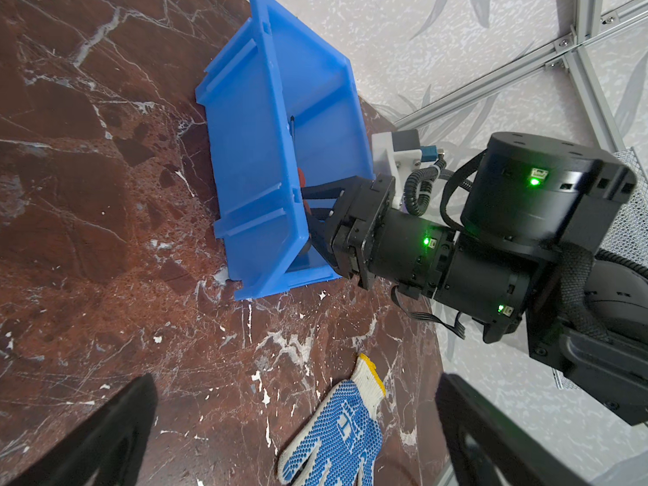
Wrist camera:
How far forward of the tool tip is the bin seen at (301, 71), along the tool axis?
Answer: 31.4cm.
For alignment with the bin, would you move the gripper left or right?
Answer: Right.
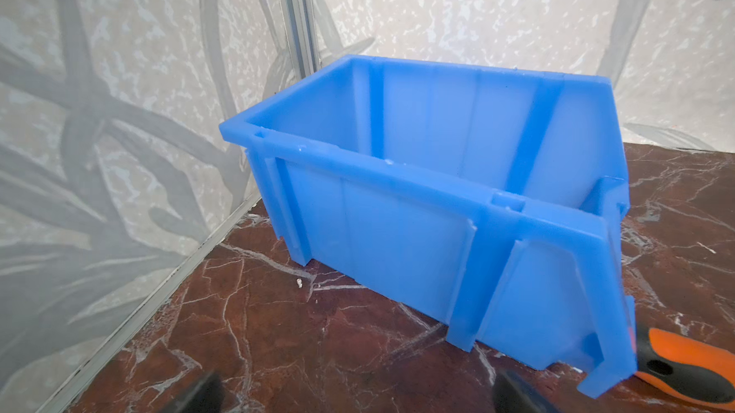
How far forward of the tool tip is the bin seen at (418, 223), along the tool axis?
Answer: 6.8cm.
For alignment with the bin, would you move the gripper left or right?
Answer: Right.
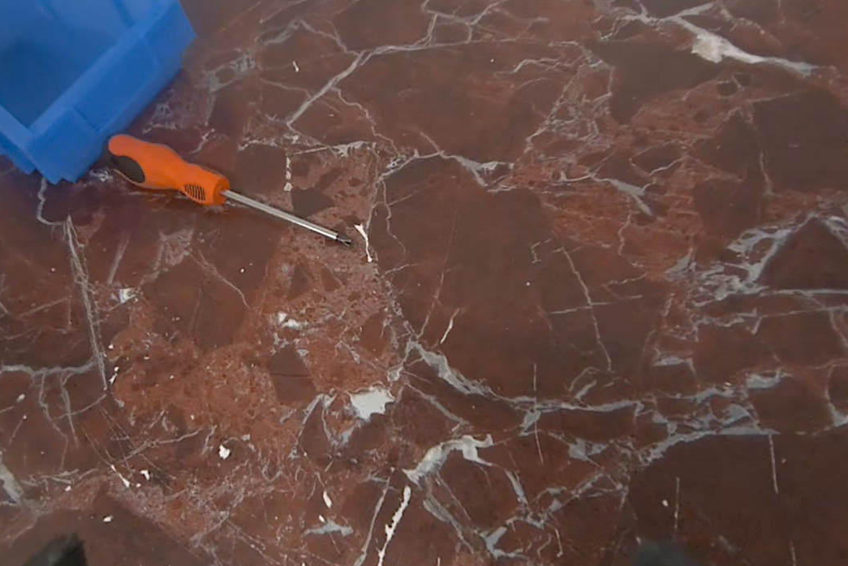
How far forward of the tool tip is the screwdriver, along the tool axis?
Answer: 29.2cm.
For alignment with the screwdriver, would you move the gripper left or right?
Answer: Left.
